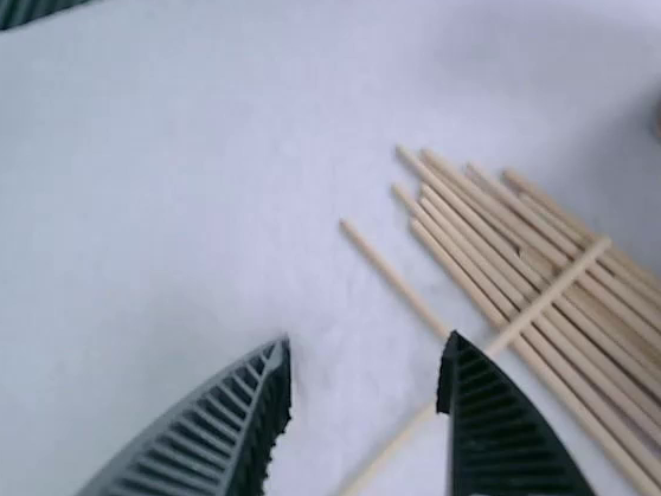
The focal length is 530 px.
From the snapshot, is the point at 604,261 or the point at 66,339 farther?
the point at 66,339

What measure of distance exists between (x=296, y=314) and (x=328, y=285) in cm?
2.2

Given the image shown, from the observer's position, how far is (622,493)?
20.6 cm

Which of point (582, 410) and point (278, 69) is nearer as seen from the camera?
point (582, 410)

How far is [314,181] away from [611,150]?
15.1cm

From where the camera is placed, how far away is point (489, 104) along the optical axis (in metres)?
0.290

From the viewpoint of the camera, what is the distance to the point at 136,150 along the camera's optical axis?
36.2cm

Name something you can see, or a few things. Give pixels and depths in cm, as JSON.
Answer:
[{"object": "loose stick", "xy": [391, 277], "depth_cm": 26.5}, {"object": "crossing stick", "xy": [545, 302], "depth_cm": 23.8}, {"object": "white tabletop", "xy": [143, 168], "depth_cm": 35.3}]

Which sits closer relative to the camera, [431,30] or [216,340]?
[216,340]

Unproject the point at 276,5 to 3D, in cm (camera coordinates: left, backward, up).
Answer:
(3.8, -38.1, 17.2)

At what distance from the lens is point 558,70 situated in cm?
28.6

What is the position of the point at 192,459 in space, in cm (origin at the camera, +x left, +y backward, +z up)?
(2.3, -9.0, -3.6)

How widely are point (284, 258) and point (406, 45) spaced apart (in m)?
0.151

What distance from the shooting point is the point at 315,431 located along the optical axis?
25.0 cm

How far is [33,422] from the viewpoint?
11.87 inches

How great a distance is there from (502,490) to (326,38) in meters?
0.322

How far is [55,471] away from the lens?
0.286 m

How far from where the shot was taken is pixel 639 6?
288 mm
